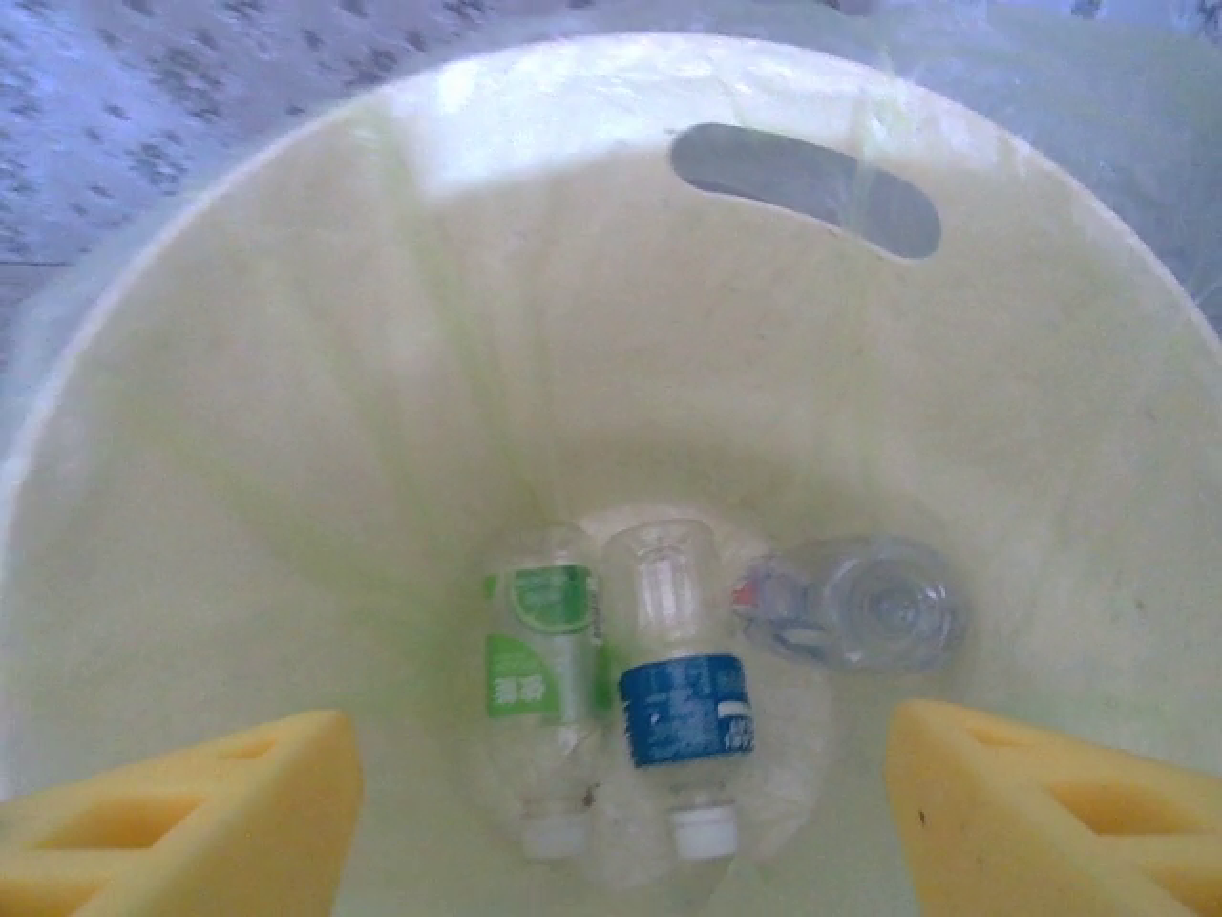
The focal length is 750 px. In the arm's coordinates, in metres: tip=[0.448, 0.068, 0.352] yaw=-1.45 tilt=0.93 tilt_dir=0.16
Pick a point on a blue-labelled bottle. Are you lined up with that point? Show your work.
Blue-labelled bottle: at (686, 709)
Where the gripper would land, going straight down: (658, 828)
Offset right in the image ≈ 0.016 m
Offset up in the image ≈ 0.049 m
Image right, in the arm's axes = (cos(yaw), sin(yaw)) = (cos(-1.45), sin(-1.45)) = (0.121, -0.993)
Image up, in the arm's axes = (-sin(yaw), cos(yaw)) = (0.993, 0.121)
Move = offset right × image right + offset up × image up = 0.016 × (0.121, -0.993) + 0.049 × (0.993, 0.121) = (0.051, -0.010) m
Target = tip + move = (0.448, 0.068) + (0.051, -0.010) = (0.499, 0.058) m
Length of the move = √(0.051² + (-0.010)²) = 0.052 m
Lined up (within 0.02 m)? 0.052 ≥ 0.02, so no
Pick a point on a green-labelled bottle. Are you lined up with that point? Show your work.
Green-labelled bottle: at (539, 660)
Where the gripper would land, going straight down: (658, 828)
Offset right in the image ≈ -0.056 m
Offset up in the image ≈ 0.076 m
Image right, in the arm's axes = (cos(yaw), sin(yaw)) = (cos(-1.45), sin(-1.45)) = (0.121, -0.993)
Image up, in the arm's axes = (-sin(yaw), cos(yaw)) = (0.993, 0.121)
Move = offset right × image right + offset up × image up = -0.056 × (0.121, -0.993) + 0.076 × (0.993, 0.121) = (0.069, 0.065) m
Target = tip + move = (0.448, 0.068) + (0.069, 0.065) = (0.517, 0.133) m
Length of the move = √(0.069² + 0.065²) = 0.095 m
Lined up (within 0.02 m)? 0.095 ≥ 0.02, so no
